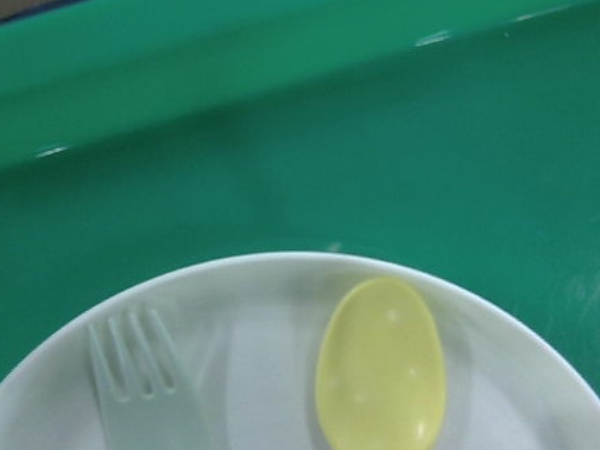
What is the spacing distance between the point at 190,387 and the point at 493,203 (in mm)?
95

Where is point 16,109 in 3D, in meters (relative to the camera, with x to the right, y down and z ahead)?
(-0.065, -0.027, 0.142)

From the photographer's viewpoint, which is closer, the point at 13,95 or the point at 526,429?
the point at 13,95

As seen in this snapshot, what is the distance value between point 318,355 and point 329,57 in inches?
3.06

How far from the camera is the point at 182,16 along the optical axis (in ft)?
0.43

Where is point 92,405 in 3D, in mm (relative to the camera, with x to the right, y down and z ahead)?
(-55, 48, 161)

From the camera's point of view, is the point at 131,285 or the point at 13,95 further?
the point at 131,285

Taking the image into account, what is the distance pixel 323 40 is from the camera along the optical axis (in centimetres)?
15.4

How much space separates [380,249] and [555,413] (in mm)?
62

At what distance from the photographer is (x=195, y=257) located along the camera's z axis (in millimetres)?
166

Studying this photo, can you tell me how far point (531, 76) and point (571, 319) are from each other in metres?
0.07

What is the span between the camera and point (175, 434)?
0.529ft

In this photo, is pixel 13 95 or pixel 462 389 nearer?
pixel 13 95

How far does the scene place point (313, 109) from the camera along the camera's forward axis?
165 millimetres

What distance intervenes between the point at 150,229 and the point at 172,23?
57 mm

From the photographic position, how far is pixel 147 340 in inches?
6.21

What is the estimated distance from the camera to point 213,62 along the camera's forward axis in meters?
0.15

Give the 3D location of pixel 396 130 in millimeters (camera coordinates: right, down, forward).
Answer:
(26, -25, 166)

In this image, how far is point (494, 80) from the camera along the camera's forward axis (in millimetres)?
166

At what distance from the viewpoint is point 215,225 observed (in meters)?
0.17

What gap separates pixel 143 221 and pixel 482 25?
0.342 feet
